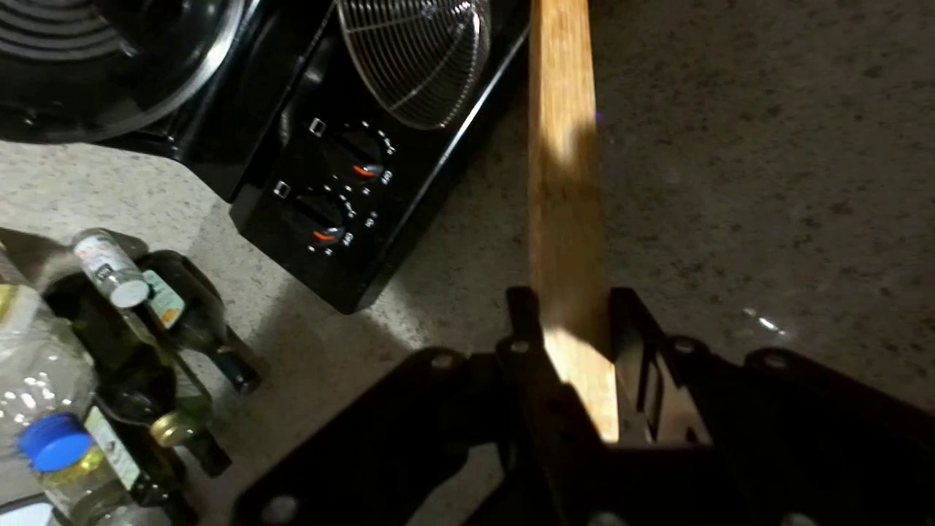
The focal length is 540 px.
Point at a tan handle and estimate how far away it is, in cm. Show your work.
Position in the image: (566, 218)
Edges: (529, 224), (603, 218)
Size in the image = √((603 - 529)² + (224 - 218)²) = 74 px
Real size ≈ 2.4 cm
Depth = focal length × real size / size in the image = 540 × 2.4 / 74 = 17.5 cm
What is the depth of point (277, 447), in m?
0.677
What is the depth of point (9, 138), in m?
0.464
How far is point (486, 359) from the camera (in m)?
0.130
